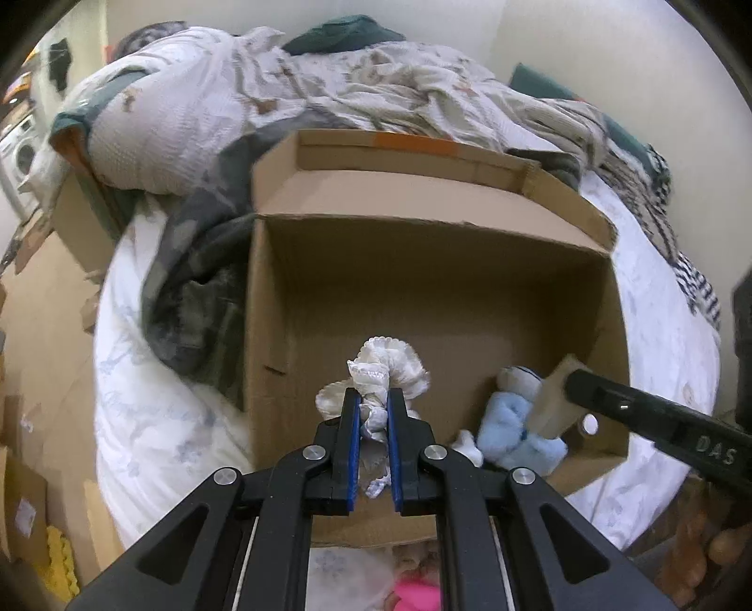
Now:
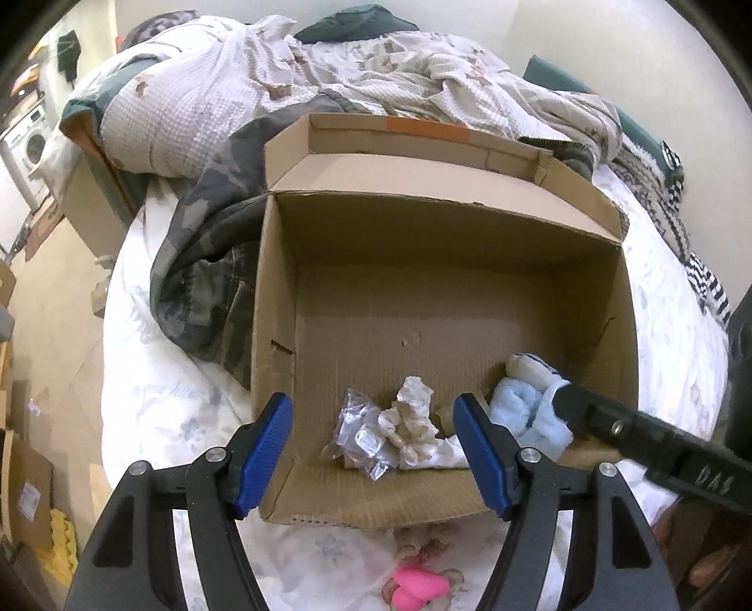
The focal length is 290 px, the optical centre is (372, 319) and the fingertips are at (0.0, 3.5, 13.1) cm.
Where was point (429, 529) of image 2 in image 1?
[426, 544]
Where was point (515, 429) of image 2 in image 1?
[508, 443]
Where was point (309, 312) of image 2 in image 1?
[301, 334]
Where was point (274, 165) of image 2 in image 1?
[262, 185]
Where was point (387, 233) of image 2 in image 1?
[377, 254]
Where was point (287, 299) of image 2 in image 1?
[278, 323]
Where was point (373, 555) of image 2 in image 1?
[373, 570]
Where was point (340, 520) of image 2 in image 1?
[339, 541]
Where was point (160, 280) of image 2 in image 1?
[151, 304]
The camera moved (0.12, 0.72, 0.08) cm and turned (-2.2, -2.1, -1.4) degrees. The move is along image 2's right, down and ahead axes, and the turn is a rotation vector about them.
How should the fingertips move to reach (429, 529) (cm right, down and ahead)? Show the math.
Same point in image 1: (426, 544)
Lens distortion: too large to triangulate
Depth by eye ~ 19.0 cm
Right of the camera ~ 4.7 cm
Down from the camera ~ 17.3 cm
From the fingertips = (right, down, depth) - fingertips = (4.7, 17.3, 19.0) - (0.0, 3.5, 13.1) = (4.7, 13.8, 5.9) cm
Would the fingertips close on that exact spot? no
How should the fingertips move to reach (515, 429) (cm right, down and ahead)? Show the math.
Same point in image 1: (508, 443)
Lens distortion: too large to triangulate
Depth by eye ~ 20.2 cm
Right of the camera ~ 11.6 cm
Down from the camera ~ 8.9 cm
From the fingertips = (right, down, depth) - fingertips = (11.6, 8.9, 20.2) - (0.0, 3.5, 13.1) = (11.6, 5.4, 7.1) cm
Would the fingertips close on that exact spot? no
